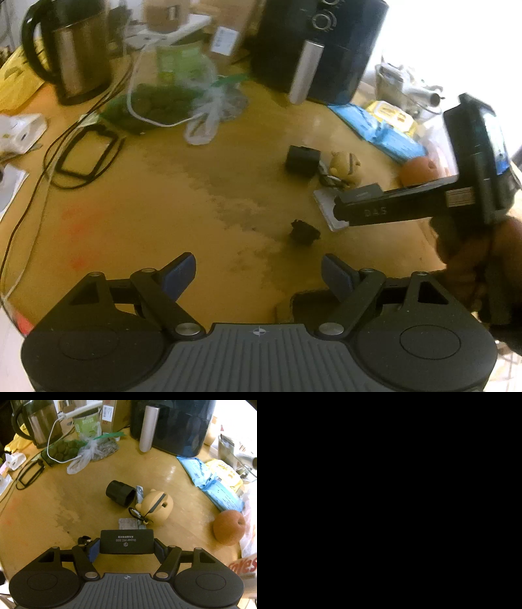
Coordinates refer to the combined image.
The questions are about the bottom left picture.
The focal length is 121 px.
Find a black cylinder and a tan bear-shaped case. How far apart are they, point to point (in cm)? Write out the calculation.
Black cylinder: pixel (120, 495), depth: about 21.3 cm
Tan bear-shaped case: pixel (158, 507), depth: about 19.4 cm
Offset in the image plane: about 6.7 cm
Depth offset = 21.3 - 19.4 = 1.9 cm
Total distance = sqrt(offset in the image plane^2 + depth offset^2) = sqrt(6.7^2 + 1.9^2) = 7.0 cm
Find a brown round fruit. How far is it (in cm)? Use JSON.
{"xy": [229, 528], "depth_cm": 16.5}
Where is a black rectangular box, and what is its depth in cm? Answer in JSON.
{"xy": [127, 538], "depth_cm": 13.3}
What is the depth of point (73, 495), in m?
0.259
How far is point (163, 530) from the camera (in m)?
0.220
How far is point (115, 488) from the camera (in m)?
0.219
